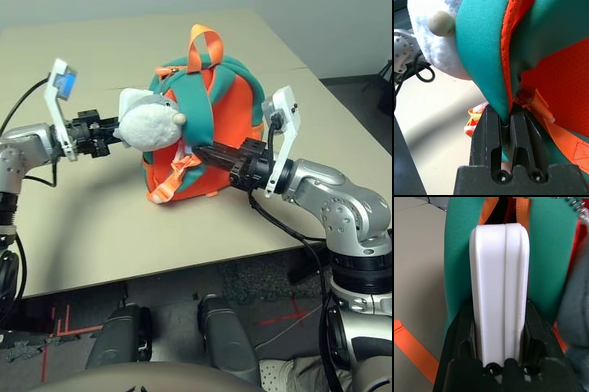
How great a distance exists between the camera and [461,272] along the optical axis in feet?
0.37

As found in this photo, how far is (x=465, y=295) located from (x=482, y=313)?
0.122 ft

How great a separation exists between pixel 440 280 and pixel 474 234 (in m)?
0.30

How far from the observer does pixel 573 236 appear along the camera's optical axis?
0.320 ft

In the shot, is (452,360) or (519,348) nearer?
(452,360)

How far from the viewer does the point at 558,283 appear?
0.345 ft

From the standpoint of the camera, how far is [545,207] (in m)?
0.10

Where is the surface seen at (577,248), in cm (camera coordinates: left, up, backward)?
(-5.6, 3.0, -10.5)

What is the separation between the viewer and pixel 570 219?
0.10 meters

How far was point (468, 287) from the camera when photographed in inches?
4.53

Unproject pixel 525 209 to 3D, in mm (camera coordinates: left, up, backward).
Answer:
(-22, 54, -101)

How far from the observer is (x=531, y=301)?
108 mm

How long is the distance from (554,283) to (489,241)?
0.06m

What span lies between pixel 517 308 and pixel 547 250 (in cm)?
4.5

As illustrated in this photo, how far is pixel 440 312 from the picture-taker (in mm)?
293

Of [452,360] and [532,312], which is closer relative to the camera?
[452,360]

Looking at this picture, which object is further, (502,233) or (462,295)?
(462,295)

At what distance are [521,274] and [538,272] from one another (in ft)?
0.11

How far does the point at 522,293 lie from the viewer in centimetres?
8.1

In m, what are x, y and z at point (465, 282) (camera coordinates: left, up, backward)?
(0.019, 0.009, -0.114)

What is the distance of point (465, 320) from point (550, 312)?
57 mm
